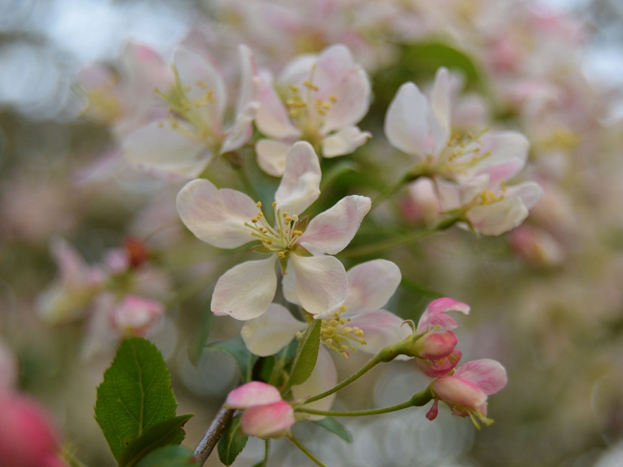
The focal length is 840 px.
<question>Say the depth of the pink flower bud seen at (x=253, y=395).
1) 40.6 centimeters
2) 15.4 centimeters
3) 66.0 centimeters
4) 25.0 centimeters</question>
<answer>2</answer>
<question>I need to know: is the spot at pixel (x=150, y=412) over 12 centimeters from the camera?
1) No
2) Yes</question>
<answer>2</answer>
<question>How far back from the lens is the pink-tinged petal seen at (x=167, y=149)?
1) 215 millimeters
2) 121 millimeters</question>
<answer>1</answer>
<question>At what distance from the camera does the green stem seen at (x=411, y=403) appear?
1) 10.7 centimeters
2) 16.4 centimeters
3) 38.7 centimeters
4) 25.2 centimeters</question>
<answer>2</answer>
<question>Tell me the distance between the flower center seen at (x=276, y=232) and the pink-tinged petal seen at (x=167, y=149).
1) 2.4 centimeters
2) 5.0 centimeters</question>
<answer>2</answer>
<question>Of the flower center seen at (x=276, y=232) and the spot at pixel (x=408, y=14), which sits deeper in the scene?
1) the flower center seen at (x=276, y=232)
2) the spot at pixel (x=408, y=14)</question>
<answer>2</answer>
